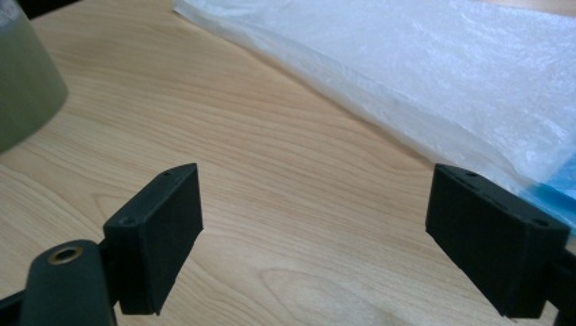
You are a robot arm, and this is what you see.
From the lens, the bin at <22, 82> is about 9.4 inches away.
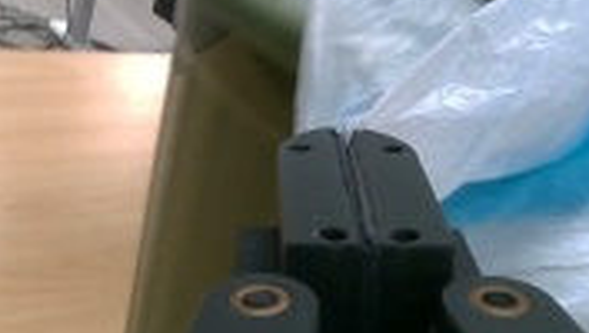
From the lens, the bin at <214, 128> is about 7.5 inches away.
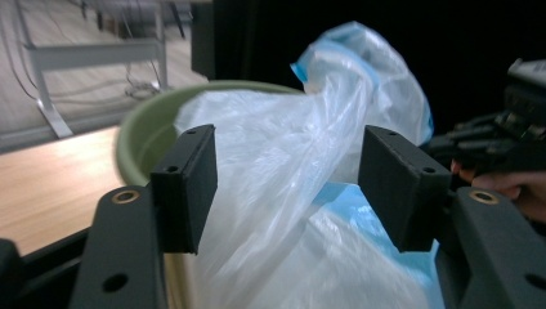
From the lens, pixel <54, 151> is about 18.2 inches away.
